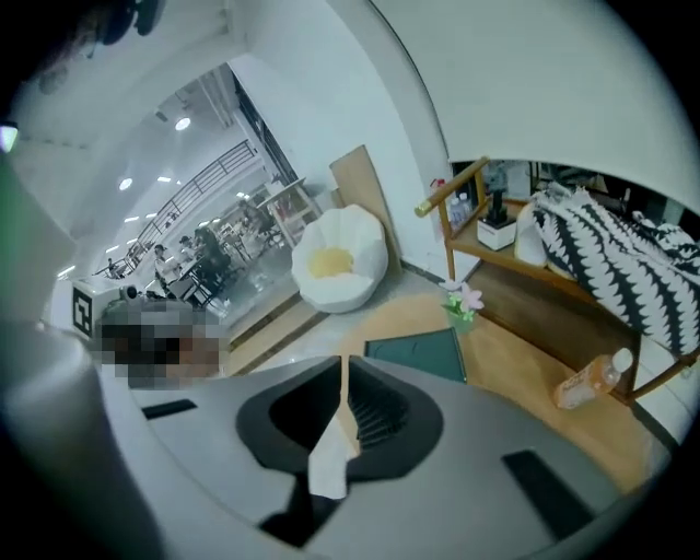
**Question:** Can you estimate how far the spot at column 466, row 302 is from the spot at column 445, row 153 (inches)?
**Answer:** Estimated: 30.8 inches.

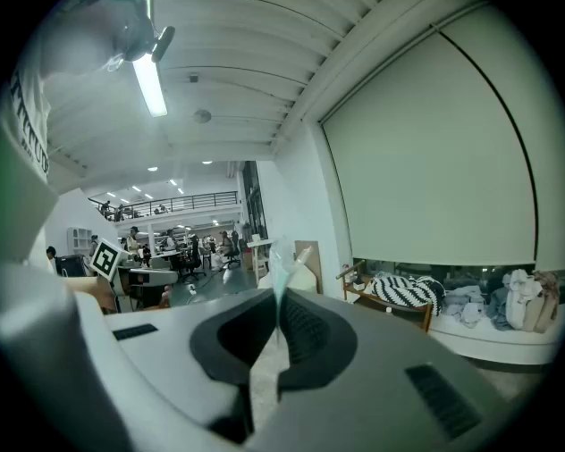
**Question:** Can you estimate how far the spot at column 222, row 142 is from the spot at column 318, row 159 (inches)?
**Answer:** Estimated: 70.9 inches.

